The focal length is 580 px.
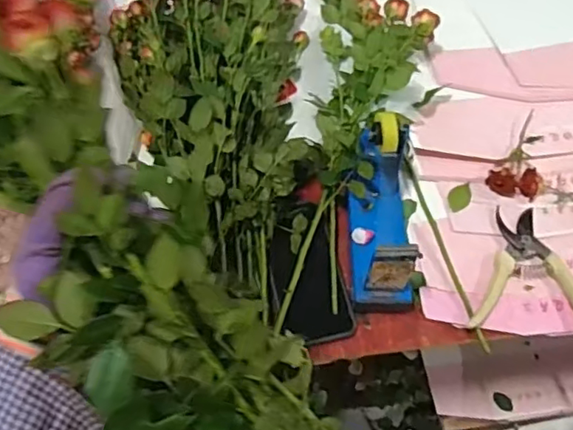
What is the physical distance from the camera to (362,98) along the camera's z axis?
2.358 ft

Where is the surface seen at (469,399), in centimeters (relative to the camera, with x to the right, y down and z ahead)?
(31.5, 31.8, 102.5)

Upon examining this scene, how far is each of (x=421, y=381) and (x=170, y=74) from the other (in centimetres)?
71.4

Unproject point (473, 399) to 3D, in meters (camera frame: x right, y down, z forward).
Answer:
(0.322, 0.318, 1.025)

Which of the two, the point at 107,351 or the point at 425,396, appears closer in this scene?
the point at 107,351

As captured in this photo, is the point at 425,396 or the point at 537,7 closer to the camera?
the point at 537,7

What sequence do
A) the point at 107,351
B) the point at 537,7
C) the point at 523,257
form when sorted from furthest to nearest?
1. the point at 537,7
2. the point at 523,257
3. the point at 107,351

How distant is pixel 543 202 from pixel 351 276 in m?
0.248

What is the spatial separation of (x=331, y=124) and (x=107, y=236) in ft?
1.386

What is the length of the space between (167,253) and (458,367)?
0.867 metres

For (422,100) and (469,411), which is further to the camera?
(469,411)

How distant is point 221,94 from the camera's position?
0.688 meters

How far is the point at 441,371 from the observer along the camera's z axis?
104.4 cm

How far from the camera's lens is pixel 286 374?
39.8cm

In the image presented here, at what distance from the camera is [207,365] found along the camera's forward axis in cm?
34.3

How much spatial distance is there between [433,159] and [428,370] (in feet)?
1.561

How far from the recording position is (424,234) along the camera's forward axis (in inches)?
26.74

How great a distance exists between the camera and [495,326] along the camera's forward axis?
2.113 ft

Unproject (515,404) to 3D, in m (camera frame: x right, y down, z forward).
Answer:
(0.389, 0.323, 1.016)

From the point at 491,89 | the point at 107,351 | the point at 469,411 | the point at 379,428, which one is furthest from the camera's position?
the point at 379,428

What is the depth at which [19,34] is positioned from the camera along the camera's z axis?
11.86 inches

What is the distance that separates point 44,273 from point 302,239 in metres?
0.366

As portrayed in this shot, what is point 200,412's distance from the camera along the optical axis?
0.325 meters
